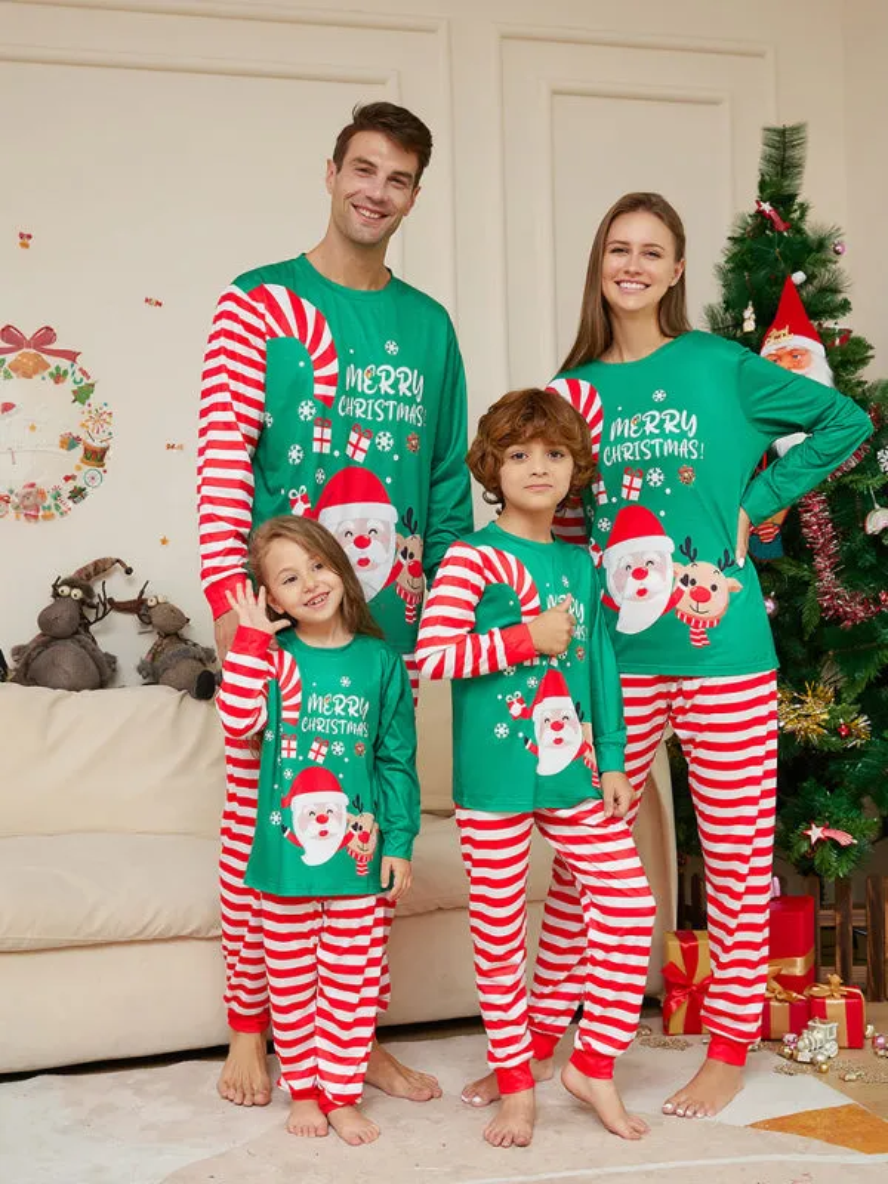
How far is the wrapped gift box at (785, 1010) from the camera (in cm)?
262.5
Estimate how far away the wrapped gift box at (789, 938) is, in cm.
270.1
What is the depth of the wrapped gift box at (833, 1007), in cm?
259.0
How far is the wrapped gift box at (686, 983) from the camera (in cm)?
266.2
